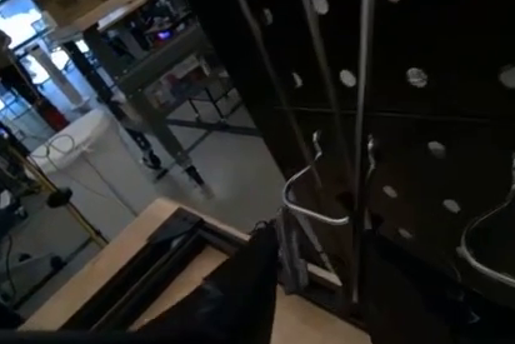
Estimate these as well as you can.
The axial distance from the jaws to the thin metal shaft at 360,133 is 0.074 meters.
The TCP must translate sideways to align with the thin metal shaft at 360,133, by 0.023 meters right.
